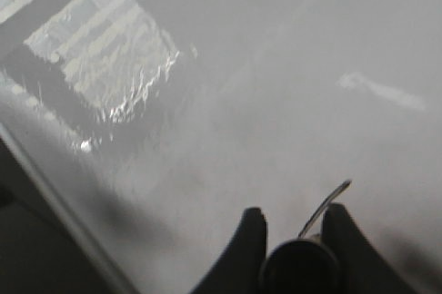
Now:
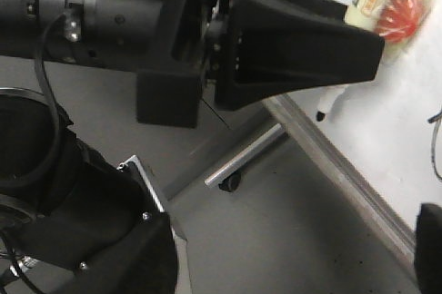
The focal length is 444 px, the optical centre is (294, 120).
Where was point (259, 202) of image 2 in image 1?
out of view
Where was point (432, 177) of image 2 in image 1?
out of view
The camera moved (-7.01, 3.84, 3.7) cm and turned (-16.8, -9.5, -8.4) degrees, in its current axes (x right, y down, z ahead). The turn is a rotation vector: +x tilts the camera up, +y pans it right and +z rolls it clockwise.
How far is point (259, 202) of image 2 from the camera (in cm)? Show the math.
In image 1: out of view, so can't triangulate
Depth ≈ 142.6 cm
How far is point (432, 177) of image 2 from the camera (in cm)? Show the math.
In image 1: out of view, so can't triangulate
Depth ≈ 22.3 cm
